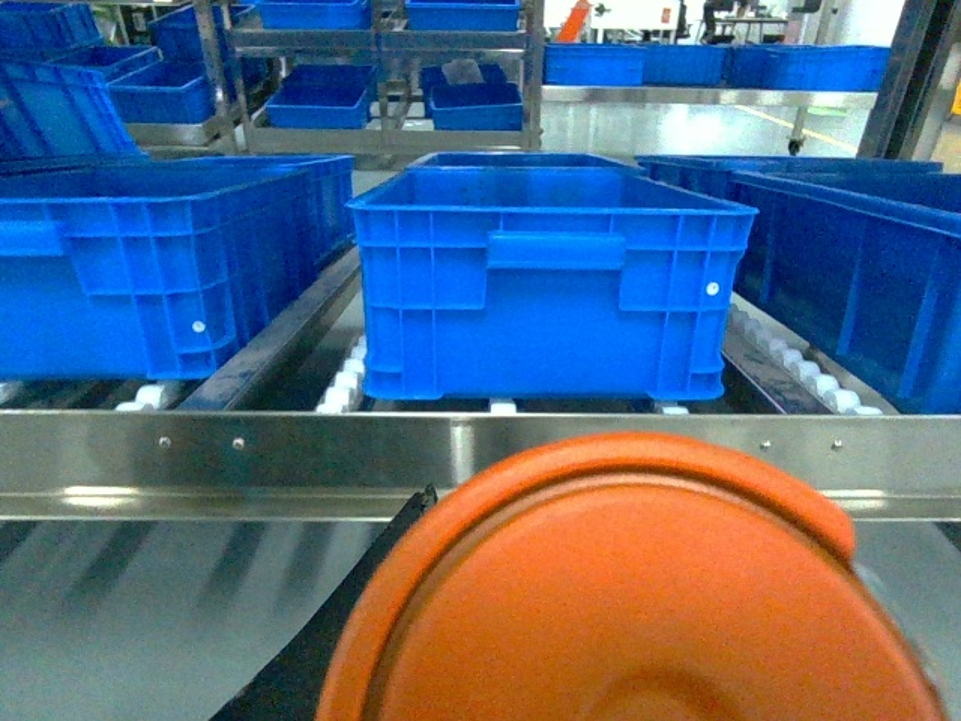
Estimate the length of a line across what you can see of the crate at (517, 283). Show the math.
Real size ~ 29.5 cm
Edges: (364, 283), (732, 283)
Apparent size = 732 - 364 = 368 px
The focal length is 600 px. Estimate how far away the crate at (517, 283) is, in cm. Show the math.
Depth = focal length * real size / apparent size = 600 * 29.5 / 368 = 48.1 cm
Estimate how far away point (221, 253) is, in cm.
54.6
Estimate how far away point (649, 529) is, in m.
0.083
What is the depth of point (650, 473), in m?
0.090
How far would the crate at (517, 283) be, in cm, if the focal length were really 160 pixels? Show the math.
Depth = focal length * real size / apparent size = 160 * 29.5 / 368 = 12.8 cm
